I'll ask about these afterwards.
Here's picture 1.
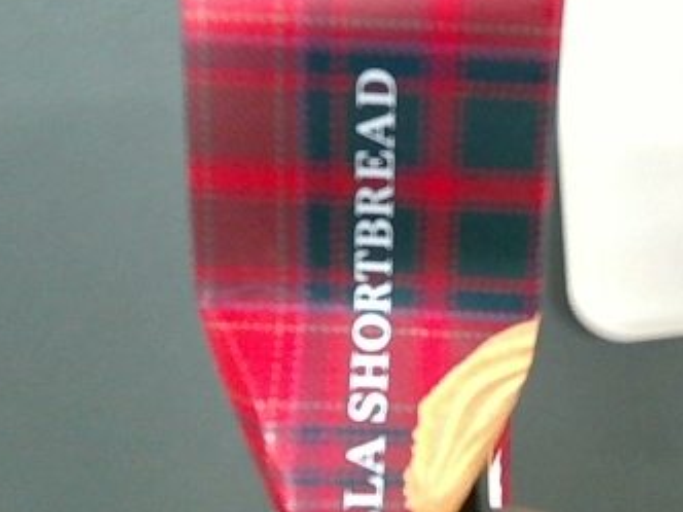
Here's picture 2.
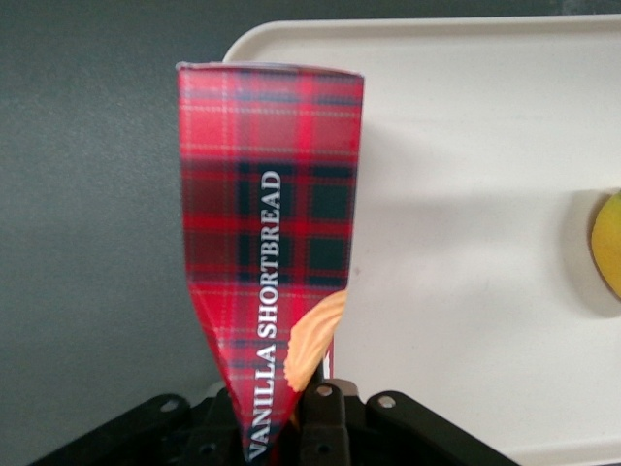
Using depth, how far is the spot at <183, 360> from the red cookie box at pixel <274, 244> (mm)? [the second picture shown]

165 millimeters

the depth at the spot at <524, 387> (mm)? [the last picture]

240 millimeters

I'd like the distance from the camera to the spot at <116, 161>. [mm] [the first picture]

420 millimeters

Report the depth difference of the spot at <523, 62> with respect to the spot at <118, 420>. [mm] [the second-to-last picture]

-384 millimeters

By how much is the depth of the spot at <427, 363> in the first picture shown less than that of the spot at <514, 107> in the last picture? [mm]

126 millimeters

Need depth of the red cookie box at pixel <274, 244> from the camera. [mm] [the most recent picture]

81 millimeters

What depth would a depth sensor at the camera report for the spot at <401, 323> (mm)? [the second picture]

225 millimeters

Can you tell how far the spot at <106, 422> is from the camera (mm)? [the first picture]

461 millimeters

